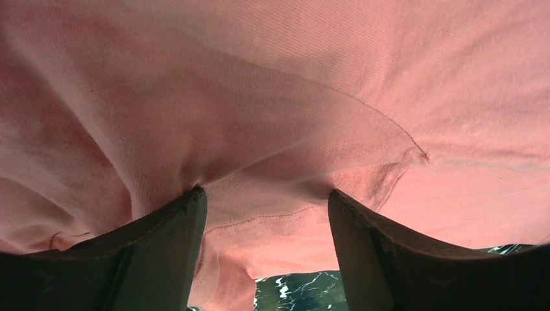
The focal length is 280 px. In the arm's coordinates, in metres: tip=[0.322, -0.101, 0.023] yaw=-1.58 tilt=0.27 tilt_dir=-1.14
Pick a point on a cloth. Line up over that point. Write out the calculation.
Cloth: at (270, 102)
Going straight down, the gripper lands at: (265, 190)
Gap right in the picture ≈ 0.005 m
Gap up in the picture ≈ 0.051 m
Picture right, in the arm's axes = (cos(yaw), sin(yaw)) = (cos(-1.58), sin(-1.58)) = (-0.009, -1.000)
Picture up, in the arm's axes = (-sin(yaw), cos(yaw)) = (1.000, -0.009)
Move = gap right × picture right + gap up × picture up = 0.005 × (-0.009, -1.000) + 0.051 × (1.000, -0.009) = (0.051, -0.005) m
Target = tip + move = (0.322, -0.101) + (0.051, -0.005) = (0.373, -0.106) m
Distance to move = √(0.051² + (-0.005)²) = 0.051 m
Already lined up (within 0.02 m)? 0.051 ≥ 0.02, so no
